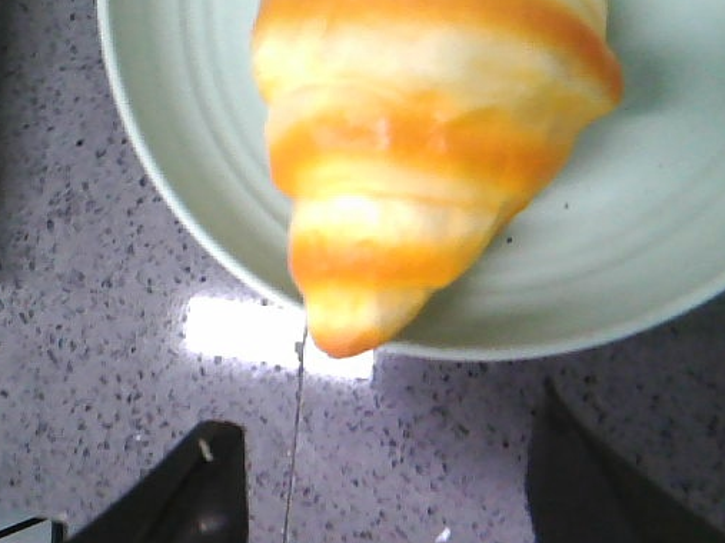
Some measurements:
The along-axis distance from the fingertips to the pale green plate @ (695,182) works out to 2.9 inches.
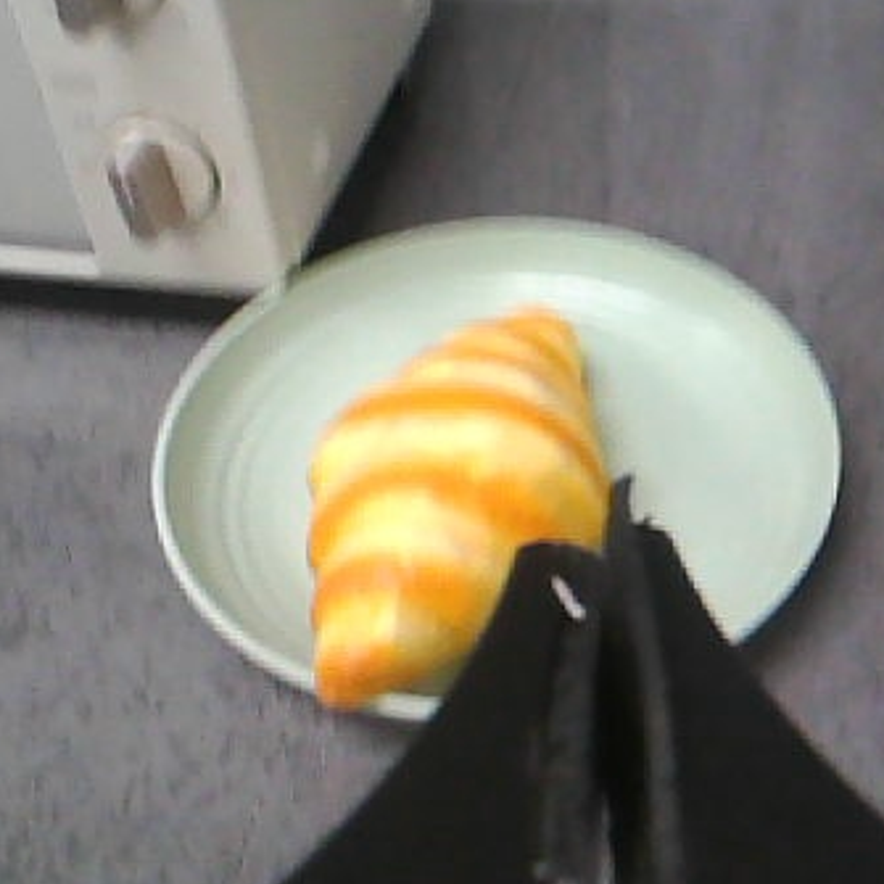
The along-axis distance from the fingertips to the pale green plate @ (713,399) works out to 11.1 inches.
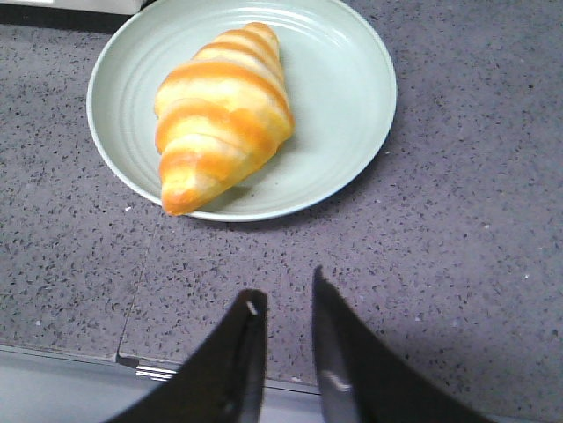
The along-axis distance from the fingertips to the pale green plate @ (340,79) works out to 8.8 inches.
